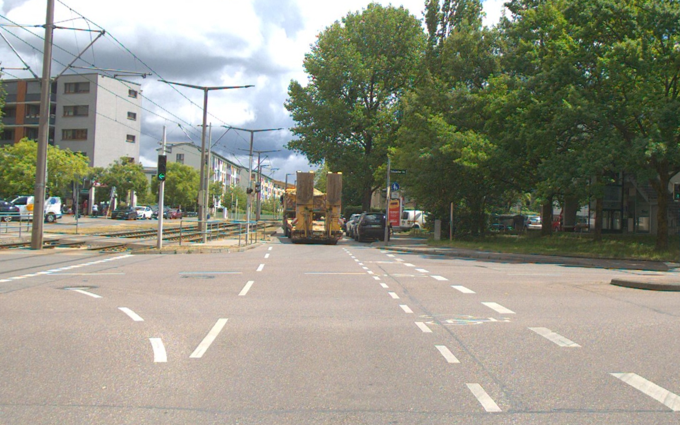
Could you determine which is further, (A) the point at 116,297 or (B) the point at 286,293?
(B) the point at 286,293

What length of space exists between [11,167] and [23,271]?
49.8m

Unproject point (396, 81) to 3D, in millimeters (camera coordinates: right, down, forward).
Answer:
(5408, -12048, 77061)

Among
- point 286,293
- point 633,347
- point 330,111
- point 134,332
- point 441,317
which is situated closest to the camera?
point 633,347

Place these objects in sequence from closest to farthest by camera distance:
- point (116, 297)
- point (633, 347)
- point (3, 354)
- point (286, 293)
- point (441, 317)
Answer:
point (3, 354), point (633, 347), point (441, 317), point (116, 297), point (286, 293)

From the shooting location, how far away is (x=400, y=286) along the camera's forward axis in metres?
16.4

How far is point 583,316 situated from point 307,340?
15.2 feet

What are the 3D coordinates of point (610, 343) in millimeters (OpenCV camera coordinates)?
(3163, 1468, 9359)

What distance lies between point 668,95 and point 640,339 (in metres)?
25.4

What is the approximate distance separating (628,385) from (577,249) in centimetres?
2758

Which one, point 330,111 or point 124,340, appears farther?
point 330,111

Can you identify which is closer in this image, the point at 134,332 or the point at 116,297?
the point at 134,332

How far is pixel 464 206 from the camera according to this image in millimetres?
43137

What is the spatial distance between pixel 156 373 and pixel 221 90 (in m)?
50.6

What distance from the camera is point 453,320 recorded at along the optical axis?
11.3 m

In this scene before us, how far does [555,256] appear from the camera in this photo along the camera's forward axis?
3057cm

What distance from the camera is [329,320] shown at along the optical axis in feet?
36.1

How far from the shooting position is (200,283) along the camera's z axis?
16.5 meters

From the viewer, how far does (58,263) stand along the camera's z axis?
854 inches

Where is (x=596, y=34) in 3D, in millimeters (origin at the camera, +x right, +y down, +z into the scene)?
(10604, -7021, 32830)

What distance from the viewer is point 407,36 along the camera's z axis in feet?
255

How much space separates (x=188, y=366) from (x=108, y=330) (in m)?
2.50

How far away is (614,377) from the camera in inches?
287
